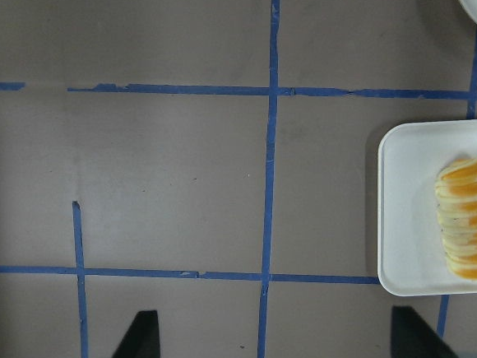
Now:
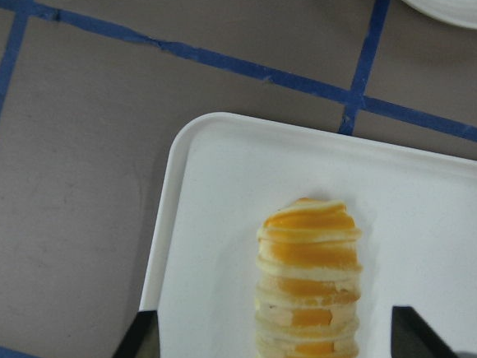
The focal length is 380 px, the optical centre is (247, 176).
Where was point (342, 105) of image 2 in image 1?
[466, 101]
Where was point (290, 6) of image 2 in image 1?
[426, 51]
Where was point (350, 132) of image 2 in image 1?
[473, 114]
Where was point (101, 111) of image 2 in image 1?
[330, 139]
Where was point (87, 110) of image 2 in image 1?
[322, 140]
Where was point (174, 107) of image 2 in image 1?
[371, 126]
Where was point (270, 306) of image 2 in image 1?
[454, 218]
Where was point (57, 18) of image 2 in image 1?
[294, 93]
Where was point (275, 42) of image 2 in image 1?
[421, 74]
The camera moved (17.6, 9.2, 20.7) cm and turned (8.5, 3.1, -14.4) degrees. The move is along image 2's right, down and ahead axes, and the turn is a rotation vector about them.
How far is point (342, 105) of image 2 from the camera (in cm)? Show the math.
Same point in image 1: (466, 101)
Lens distortion: small
Without the rotation = (466, 101) rotated by (-8.5, -3.1, 14.4) degrees = (442, 211)
Parallax in y = 211 - 105 = 106 px
Pixels from centre = 211 - 176 = 35 px
Depth = (focal length · move down - pixels from centre · move ahead) / parallax = (380 · 9.2 - 35 · 20.7) / 106 = (3496 - 724.5) / 106 = 2771.5 / 106 = 26.1 cm
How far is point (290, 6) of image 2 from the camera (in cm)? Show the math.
Same point in image 1: (426, 51)
Lens distortion: small
Without the rotation = (426, 51) rotated by (-8.5, -3.1, 14.4) degrees = (414, 155)
Parallax in y = 155 - 6 = 149 px
Pixels from centre = 155 - 176 = -21 px
Depth = (focal length · move down - pixels from centre · move ahead) / parallax = (380 · 9.2 - (-21) · 20.7) / 149 = (3496 - (-434.7)) / 149 = 3930.7 / 149 = 26.4 cm
